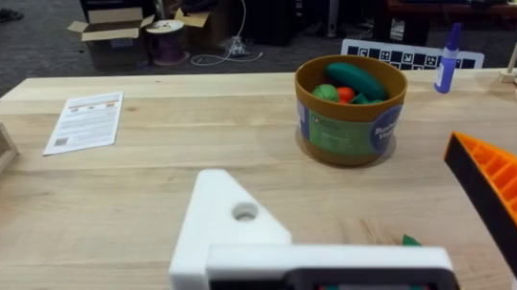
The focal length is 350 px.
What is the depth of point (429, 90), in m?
0.61
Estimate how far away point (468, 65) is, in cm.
165.4
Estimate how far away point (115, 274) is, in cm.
33.2
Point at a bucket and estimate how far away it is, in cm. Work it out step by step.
Position in the image: (345, 129)
Endpoints: (298, 110), (400, 110)
Span in the image = 400 - 298 = 102 px
Physical span ≈ 12.3 cm
Depth = focal length · physical span / span in the image = 350 · 12.3 / 102 = 42.2 cm
